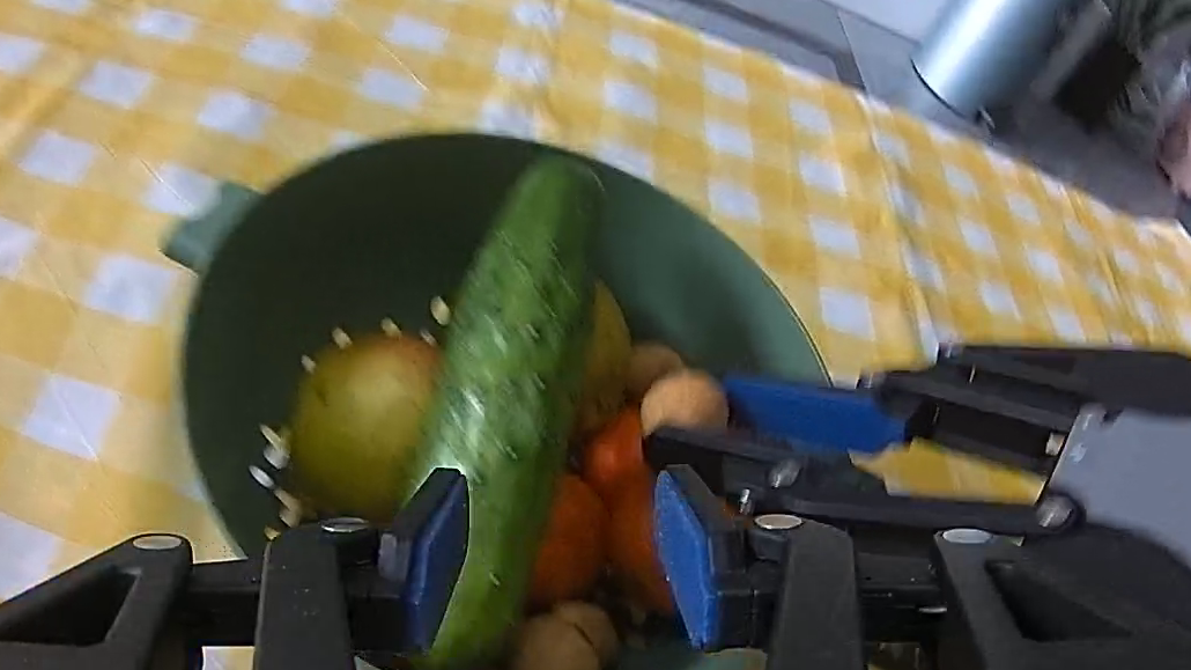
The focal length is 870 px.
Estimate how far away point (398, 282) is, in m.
0.296
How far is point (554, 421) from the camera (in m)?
0.217
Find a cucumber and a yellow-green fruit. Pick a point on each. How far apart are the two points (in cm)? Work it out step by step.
Cucumber: at (517, 388), depth ≈ 21.5 cm
Yellow-green fruit: at (355, 424), depth ≈ 23.6 cm
Offset in the image plane ≈ 4.9 cm
Depth offset = 23.6 − 21.5 = 2.1 cm
Straight-line distance = √(offset in the image plane² + depth offset²) = √(4.9² + 2.1²) = 5.3 cm
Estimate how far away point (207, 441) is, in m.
0.202
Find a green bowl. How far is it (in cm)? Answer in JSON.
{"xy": [232, 321], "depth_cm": 23.2}
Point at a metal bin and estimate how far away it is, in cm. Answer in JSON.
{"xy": [1005, 17], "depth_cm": 145.6}
